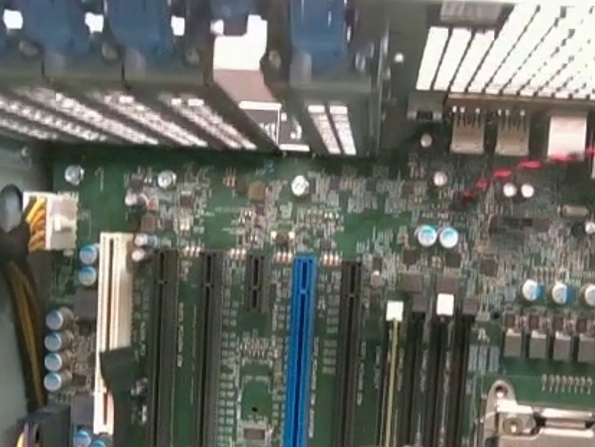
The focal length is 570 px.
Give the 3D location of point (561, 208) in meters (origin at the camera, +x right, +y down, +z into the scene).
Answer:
(0.113, -0.007, 0.235)

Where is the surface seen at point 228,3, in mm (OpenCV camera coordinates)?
(-16, -51, 139)

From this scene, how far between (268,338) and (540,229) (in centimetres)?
12.7

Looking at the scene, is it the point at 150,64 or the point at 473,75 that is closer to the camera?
the point at 150,64

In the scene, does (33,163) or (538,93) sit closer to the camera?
(538,93)

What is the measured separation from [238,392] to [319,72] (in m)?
0.161

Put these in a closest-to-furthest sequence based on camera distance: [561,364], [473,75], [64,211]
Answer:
[473,75] < [561,364] < [64,211]

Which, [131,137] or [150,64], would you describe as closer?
[150,64]

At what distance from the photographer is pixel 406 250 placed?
242mm

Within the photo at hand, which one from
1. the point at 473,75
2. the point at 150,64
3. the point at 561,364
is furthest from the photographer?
the point at 561,364

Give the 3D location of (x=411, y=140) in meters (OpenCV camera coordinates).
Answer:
(0.049, -0.035, 0.244)

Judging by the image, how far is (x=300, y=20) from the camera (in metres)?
0.129

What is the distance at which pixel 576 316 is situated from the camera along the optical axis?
0.231 meters

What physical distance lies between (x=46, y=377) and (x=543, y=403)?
21.9 cm

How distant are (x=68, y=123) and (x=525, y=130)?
6.82 inches

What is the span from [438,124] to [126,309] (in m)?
0.156

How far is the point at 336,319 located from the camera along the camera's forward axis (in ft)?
0.809

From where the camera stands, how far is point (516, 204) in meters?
0.236

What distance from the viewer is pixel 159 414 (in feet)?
0.805

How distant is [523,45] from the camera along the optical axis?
0.155 metres

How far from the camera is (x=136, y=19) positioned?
0.443 feet

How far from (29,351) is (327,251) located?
0.138 m

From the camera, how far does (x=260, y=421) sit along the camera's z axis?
0.819 feet
